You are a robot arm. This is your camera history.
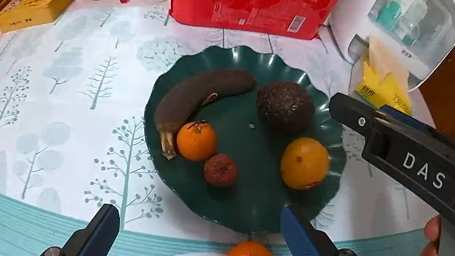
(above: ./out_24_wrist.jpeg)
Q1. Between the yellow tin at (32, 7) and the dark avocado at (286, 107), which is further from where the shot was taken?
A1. the yellow tin

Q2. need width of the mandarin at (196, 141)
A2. 1.5 inches

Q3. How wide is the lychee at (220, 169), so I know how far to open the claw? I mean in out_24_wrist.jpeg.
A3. 1.3 inches

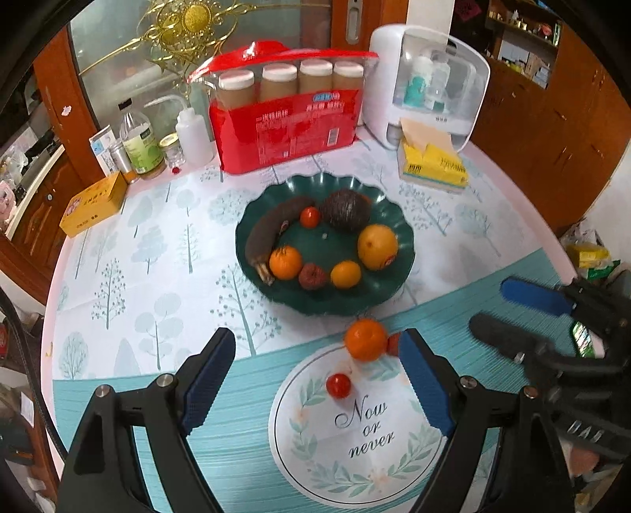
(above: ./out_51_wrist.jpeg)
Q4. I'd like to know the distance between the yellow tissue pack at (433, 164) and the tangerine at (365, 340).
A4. 13.2 inches

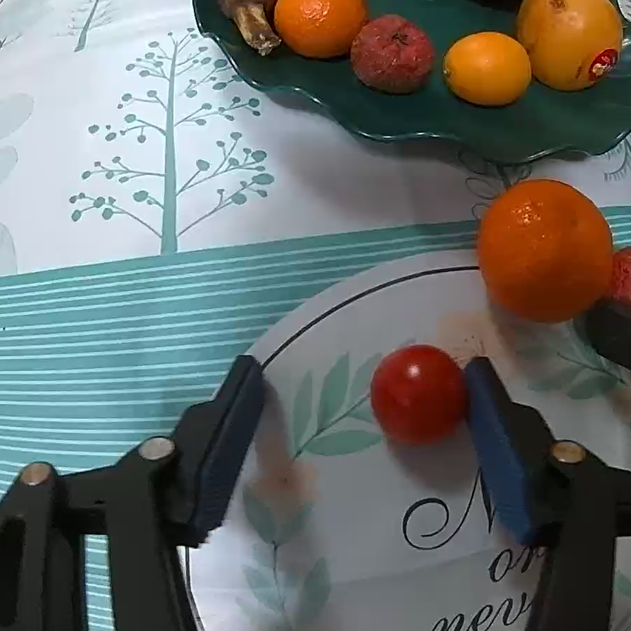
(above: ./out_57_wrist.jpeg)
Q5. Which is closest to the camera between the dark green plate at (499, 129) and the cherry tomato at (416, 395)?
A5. the cherry tomato

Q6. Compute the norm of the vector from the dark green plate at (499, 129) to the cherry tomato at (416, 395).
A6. 4.2 inches

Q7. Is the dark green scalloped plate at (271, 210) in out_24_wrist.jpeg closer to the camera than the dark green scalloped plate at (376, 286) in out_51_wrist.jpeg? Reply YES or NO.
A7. YES

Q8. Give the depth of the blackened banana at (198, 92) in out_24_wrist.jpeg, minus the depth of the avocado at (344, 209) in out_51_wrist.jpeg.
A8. -2.4 inches

